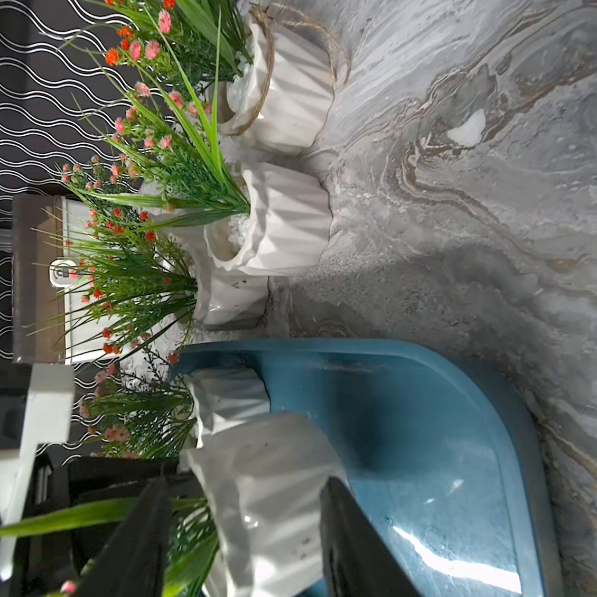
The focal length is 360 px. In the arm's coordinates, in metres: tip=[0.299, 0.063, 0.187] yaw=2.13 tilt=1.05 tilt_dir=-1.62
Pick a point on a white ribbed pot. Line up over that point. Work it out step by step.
White ribbed pot: pixel (291, 215)
Going straight down, the gripper lands at: (512, 410)
Offset right in the image ≈ -0.127 m
Offset up in the image ≈ 0.122 m
Image right, in the arm's axes = (cos(yaw), sin(yaw)) = (cos(2.13), sin(2.13)) = (-0.531, 0.848)
Image up, in the arm's axes = (-sin(yaw), cos(yaw)) = (-0.848, -0.531)
Move = offset right × image right + offset up × image up = -0.127 × (-0.531, 0.848) + 0.122 × (-0.848, -0.531) = (-0.036, -0.172) m
Goal = tip + move = (0.299, 0.063) + (-0.036, -0.172) = (0.263, -0.109) m
Length of the move = √((-0.036)² + (-0.172)²) = 0.176 m
Lined up before the move (within 0.02 m)? 0.176 ≥ 0.02, so no
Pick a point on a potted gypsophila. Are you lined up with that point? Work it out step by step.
Potted gypsophila: pixel (259, 206)
Going straight down, the gripper lands at: (512, 410)
Offset right in the image ≈ -0.131 m
Offset up in the image ≈ 0.124 m
Image right, in the arm's axes = (cos(yaw), sin(yaw)) = (cos(2.13), sin(2.13)) = (-0.531, 0.848)
Image up, in the arm's axes = (-sin(yaw), cos(yaw)) = (-0.848, -0.531)
Move = offset right × image right + offset up × image up = -0.131 × (-0.531, 0.848) + 0.124 × (-0.848, -0.531) = (-0.036, -0.177) m
Goal = tip + move = (0.299, 0.063) + (-0.036, -0.177) = (0.263, -0.114) m
Length of the move = √((-0.036)² + (-0.177)²) = 0.181 m
Lined up (within 0.02 m)? 0.181 ≥ 0.02, so no
